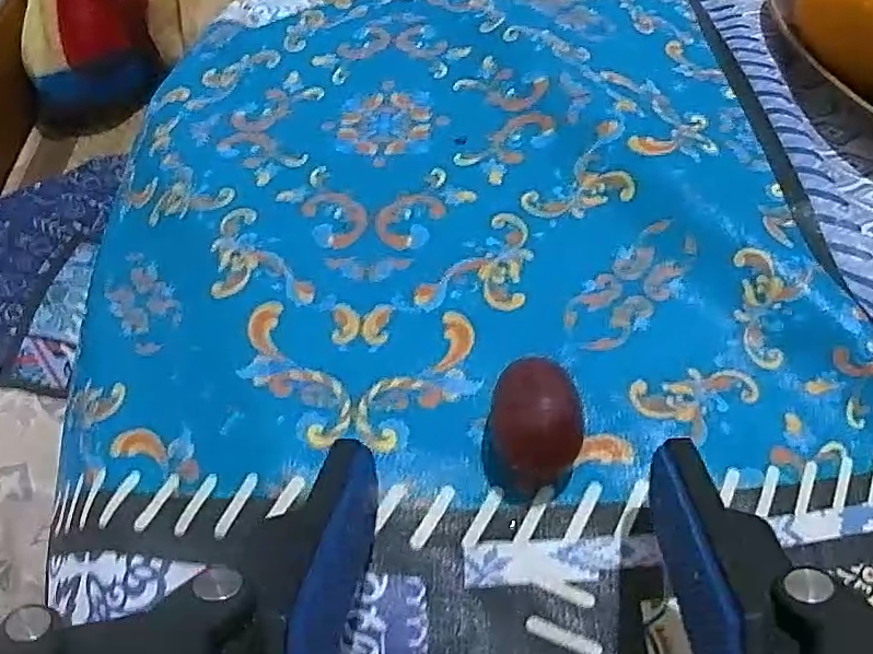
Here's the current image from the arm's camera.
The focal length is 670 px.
Q: Say the depth of the small dark red fruit near x=535, y=407. No need to be exact. Use a full sentence.
A: The distance from the camera to the small dark red fruit near x=535, y=407 comes out to 13 centimeters.
Q: Let's figure out how wide the small dark red fruit near x=535, y=407 is. No need to be exact. Use a full sentence.
A: The width across the small dark red fruit near x=535, y=407 works out to 2 centimeters.
Q: What's the overall length of the small dark red fruit near x=535, y=407? No need to be exact. Use a full sentence.
A: The object referred to as the small dark red fruit near x=535, y=407 is roughly 3 centimeters long.
